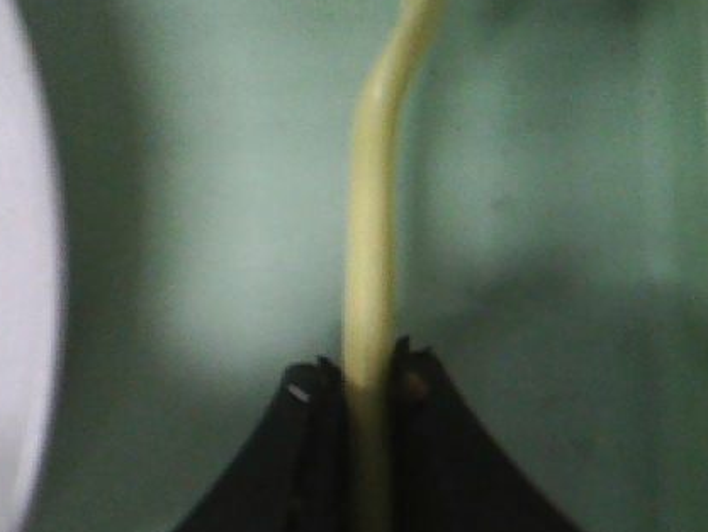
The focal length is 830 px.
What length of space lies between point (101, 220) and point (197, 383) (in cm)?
3.2

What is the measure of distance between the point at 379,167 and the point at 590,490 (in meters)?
0.061

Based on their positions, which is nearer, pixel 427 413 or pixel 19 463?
pixel 427 413

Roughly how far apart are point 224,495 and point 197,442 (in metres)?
0.058

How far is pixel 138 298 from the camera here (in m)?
0.140

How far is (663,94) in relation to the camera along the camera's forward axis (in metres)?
0.135

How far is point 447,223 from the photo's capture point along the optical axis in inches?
5.43

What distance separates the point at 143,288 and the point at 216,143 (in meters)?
0.027

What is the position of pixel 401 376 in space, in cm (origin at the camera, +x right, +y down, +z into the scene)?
(0.6, 1.4, 10.8)

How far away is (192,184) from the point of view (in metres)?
0.140

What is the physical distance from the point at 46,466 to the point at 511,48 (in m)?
0.103

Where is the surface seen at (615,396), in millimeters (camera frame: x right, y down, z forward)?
(42, 21, 137)

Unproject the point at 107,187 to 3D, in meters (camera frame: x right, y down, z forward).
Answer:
(-0.041, -0.013, 0.140)

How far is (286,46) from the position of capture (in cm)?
13.9

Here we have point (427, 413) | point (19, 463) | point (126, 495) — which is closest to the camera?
point (427, 413)

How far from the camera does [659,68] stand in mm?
136

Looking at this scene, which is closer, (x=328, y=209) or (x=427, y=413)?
(x=427, y=413)

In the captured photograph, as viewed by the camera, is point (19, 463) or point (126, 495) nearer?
point (19, 463)

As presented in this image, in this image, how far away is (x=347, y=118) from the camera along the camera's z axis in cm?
13.9

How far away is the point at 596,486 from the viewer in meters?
0.137

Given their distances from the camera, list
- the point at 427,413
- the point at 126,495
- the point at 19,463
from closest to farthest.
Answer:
the point at 427,413, the point at 19,463, the point at 126,495

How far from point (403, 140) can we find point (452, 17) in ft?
0.073

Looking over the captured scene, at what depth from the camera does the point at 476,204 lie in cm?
13.8
